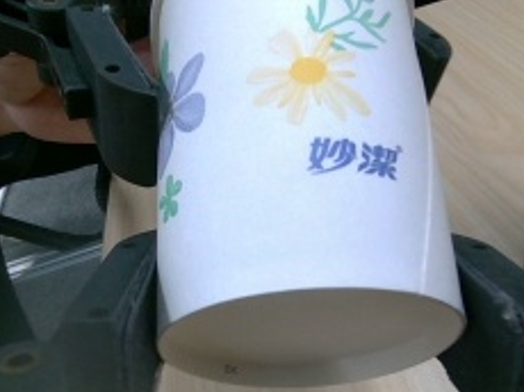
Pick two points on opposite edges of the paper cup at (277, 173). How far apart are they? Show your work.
Real span ≈ 4.1 cm
Edges: (161, 176), (436, 170)
Span in the image = √((436 − 161)² + (176 − 170)²) = 275 px
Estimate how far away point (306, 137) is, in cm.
6.5
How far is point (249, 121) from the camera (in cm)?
6.7
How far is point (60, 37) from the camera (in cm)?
11.5
